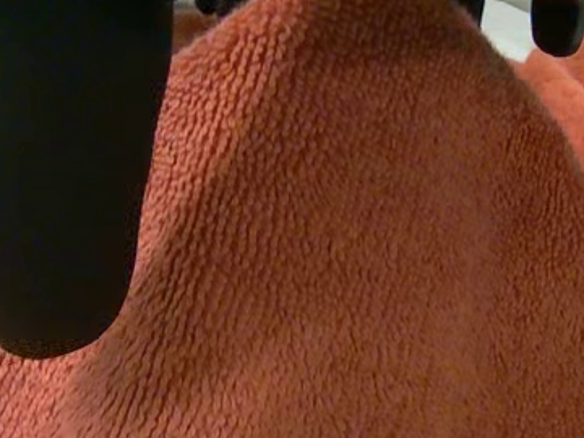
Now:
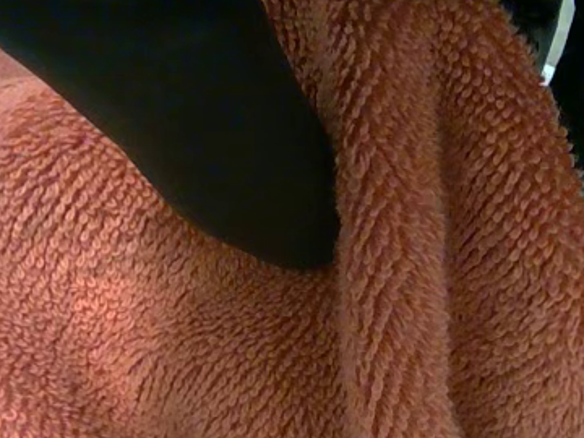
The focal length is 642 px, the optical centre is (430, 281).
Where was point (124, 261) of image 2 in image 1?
out of view
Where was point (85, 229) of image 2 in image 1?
out of view
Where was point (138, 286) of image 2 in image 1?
out of view
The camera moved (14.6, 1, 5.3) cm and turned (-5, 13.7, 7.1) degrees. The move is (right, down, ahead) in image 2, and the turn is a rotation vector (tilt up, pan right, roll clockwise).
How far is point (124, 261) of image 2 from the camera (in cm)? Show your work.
Same point in image 1: out of view, so can't triangulate
Estimated depth ≈ 10.7 cm
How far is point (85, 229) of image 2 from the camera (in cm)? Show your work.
Same point in image 1: out of view, so can't triangulate
Estimated depth ≈ 10.6 cm
